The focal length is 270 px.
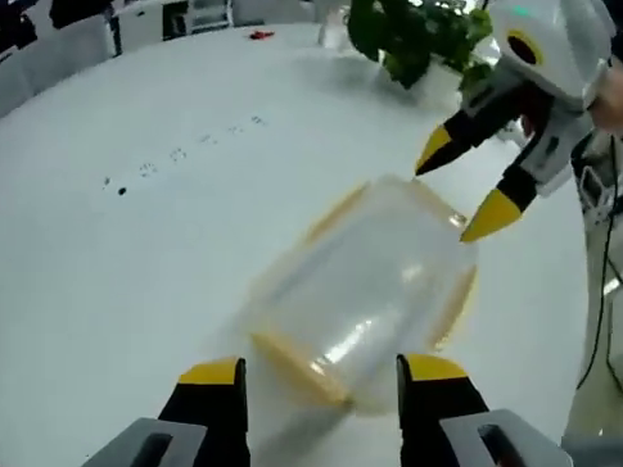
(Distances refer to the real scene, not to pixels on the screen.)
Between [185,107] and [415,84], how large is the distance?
1.433ft

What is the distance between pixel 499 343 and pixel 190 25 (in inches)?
117.06

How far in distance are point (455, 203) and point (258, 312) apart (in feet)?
0.956

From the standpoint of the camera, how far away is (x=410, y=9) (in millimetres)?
334

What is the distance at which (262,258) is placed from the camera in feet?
0.776

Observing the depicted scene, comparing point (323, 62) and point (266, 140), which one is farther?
point (323, 62)

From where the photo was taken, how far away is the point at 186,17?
5.735 feet

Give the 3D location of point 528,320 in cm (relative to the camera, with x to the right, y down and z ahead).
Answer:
(26.5, 10.8, 24.4)

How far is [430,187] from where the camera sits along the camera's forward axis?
34.5 cm

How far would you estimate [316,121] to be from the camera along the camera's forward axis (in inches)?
15.19

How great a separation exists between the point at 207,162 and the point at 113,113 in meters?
0.238

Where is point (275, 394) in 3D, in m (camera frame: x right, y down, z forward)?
(-0.027, 0.116, 0.172)

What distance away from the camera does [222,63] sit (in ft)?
1.585

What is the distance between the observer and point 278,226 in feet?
0.852

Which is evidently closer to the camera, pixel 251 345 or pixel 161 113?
pixel 251 345

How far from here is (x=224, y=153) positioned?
0.308 m

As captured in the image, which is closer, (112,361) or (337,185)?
(112,361)

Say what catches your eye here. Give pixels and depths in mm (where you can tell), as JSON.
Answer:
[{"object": "clear plastic food container", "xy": [356, 297]}, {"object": "white table", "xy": [84, 271]}, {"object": "green potted plant", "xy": [412, 21], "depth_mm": 347}]
